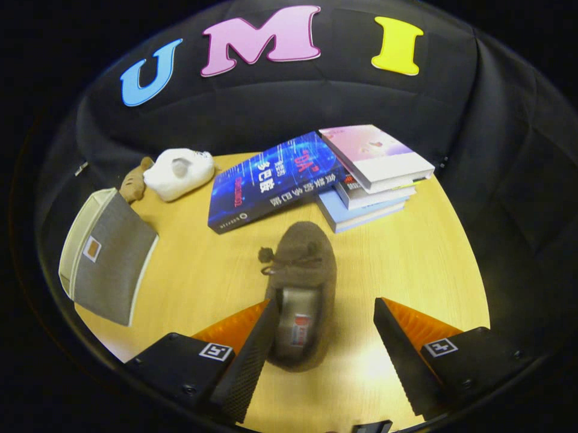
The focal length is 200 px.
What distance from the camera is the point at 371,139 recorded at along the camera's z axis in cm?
40.0

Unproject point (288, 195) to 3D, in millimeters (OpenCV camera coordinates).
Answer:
(-1, -44, 351)

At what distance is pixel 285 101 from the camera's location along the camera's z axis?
517 mm

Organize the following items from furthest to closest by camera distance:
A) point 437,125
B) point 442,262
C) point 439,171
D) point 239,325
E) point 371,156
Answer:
point 439,171 > point 437,125 > point 371,156 > point 442,262 > point 239,325

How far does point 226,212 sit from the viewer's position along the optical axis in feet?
1.178

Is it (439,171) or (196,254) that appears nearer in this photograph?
(196,254)

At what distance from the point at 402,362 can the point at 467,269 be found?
12.55 inches

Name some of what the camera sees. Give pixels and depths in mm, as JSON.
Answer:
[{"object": "tabletop", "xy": [418, 259], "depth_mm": 278}]

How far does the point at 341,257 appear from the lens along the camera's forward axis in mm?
311

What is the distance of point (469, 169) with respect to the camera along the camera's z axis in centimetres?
51.0

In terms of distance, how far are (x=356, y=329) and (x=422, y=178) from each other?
0.343 metres

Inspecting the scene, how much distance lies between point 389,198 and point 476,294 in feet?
0.908

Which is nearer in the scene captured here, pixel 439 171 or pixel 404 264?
pixel 404 264

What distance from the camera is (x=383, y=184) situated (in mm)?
310

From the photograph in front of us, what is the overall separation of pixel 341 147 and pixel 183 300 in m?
0.462

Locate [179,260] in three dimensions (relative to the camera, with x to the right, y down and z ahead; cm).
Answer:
(-22.7, 9.7, 35.0)

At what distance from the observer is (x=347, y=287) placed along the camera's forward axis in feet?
0.887

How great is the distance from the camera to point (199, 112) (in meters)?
0.543
